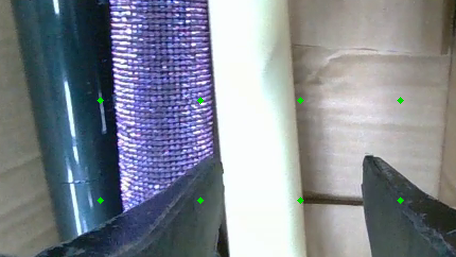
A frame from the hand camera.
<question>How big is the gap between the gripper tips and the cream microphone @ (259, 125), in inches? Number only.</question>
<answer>1.3</answer>
